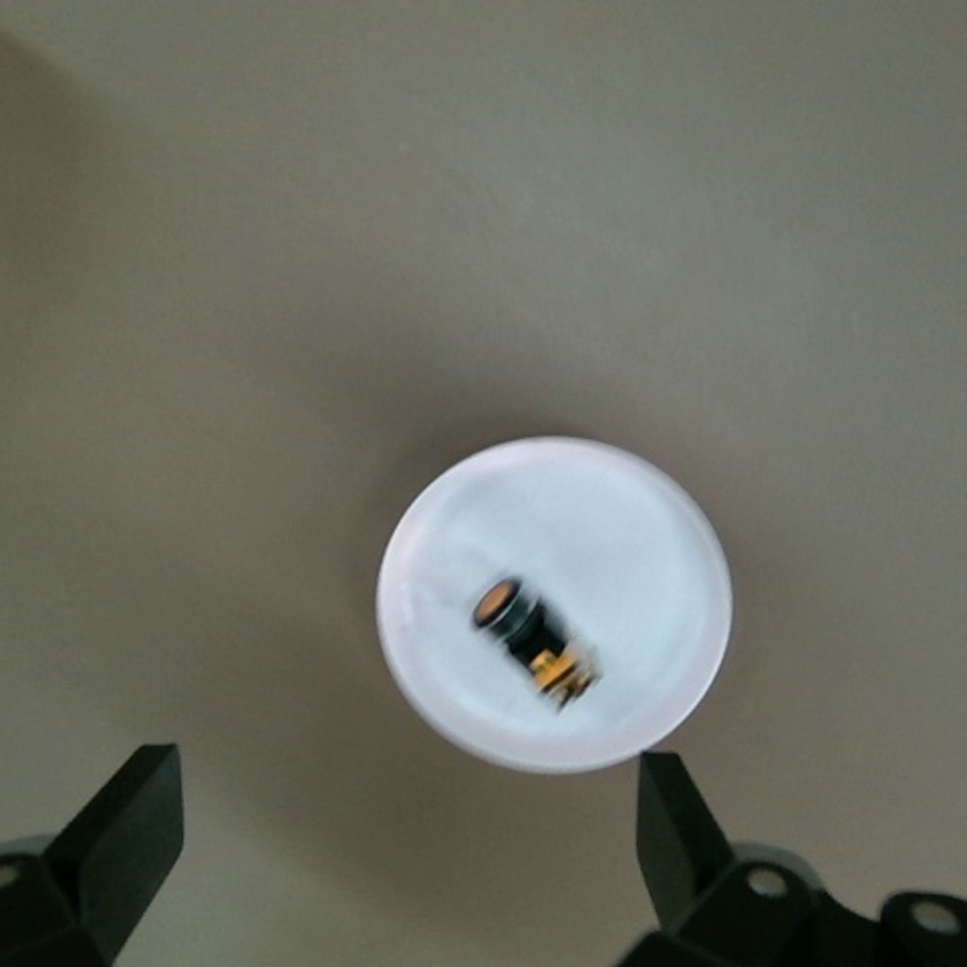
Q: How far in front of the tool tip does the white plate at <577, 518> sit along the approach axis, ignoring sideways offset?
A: 246 mm.
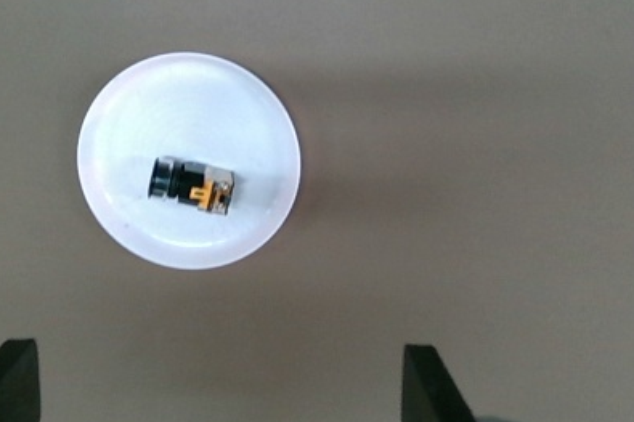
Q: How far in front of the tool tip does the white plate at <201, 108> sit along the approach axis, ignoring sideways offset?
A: 352 mm.
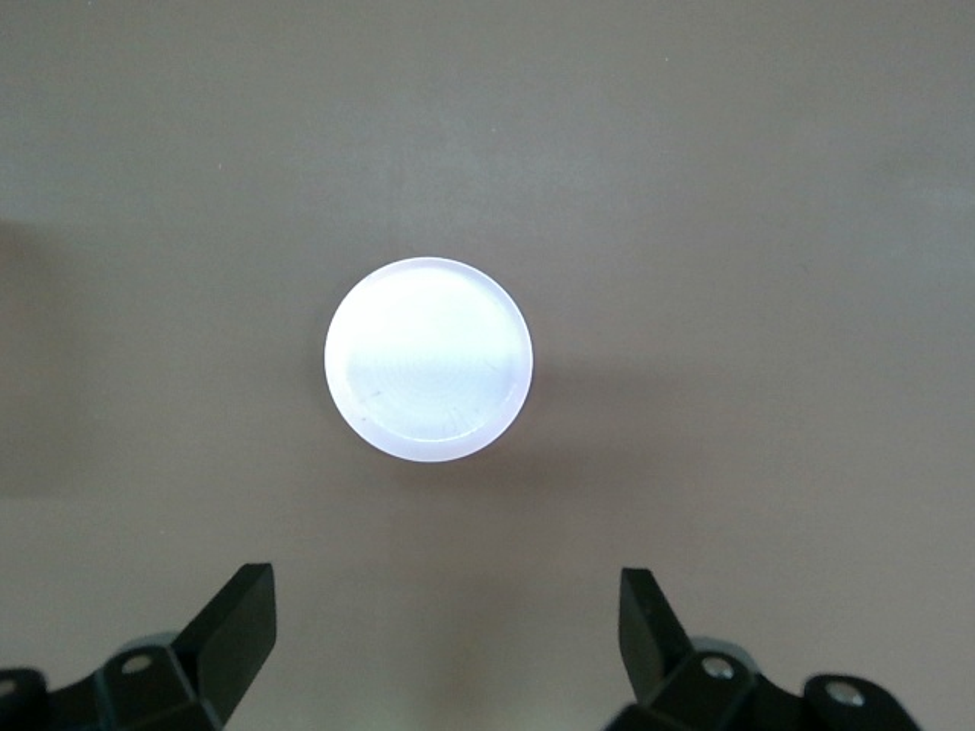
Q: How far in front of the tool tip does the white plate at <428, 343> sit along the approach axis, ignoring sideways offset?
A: 374 mm.
